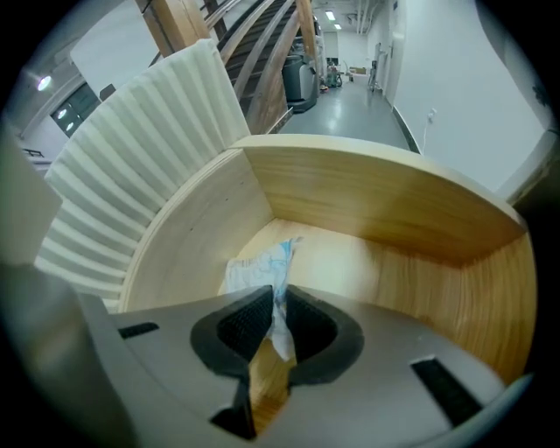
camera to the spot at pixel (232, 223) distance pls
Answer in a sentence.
In this image, the depth of the spot at pixel (232, 223) is roughly 4.8 inches.
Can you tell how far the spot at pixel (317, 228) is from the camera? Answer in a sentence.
The spot at pixel (317, 228) sits 5.8 inches from the camera.
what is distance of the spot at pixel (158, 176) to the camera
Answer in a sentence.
From the viewpoint of this photo, the spot at pixel (158, 176) is 2.5 inches away.
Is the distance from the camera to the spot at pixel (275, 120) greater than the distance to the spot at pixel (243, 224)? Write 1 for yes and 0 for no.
1
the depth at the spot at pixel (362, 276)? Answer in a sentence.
Along the camera's viewing axis, the spot at pixel (362, 276) is 4.5 inches out.
